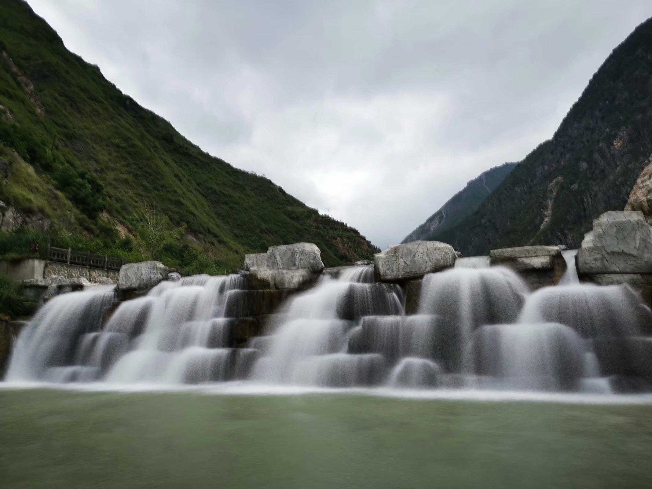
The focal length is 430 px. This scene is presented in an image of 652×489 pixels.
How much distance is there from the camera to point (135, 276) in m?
13.6

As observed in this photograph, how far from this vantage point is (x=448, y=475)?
3.55m

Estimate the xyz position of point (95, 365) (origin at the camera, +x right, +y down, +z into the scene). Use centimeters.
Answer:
(-615, 323, 1138)

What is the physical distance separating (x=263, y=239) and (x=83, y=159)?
2999cm

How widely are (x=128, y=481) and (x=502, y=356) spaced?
6626mm

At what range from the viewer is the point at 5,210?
24016mm

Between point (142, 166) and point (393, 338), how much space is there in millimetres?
54306

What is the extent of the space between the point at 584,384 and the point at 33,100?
55.4 metres

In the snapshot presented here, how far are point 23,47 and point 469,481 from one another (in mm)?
69611

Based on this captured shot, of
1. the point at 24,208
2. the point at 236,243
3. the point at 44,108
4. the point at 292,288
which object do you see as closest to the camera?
the point at 292,288

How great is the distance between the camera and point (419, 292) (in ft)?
32.4

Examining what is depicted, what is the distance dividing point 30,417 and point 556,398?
26.8ft

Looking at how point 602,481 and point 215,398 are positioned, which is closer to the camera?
point 602,481

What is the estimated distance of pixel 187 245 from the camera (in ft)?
142

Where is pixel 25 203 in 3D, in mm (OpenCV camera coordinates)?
(-18024, -2444, 25609)

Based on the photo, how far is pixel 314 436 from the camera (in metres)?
4.93

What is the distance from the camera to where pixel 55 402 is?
7.86 meters

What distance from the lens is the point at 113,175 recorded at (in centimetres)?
4950

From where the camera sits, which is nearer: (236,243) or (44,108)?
(44,108)

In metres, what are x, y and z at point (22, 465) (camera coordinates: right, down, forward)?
(-2.84, 2.06, 3.99)

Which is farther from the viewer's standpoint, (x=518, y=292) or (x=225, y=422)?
(x=518, y=292)

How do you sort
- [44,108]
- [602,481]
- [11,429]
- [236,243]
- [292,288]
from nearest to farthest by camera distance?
[602,481]
[11,429]
[292,288]
[44,108]
[236,243]

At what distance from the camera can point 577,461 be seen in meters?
3.84
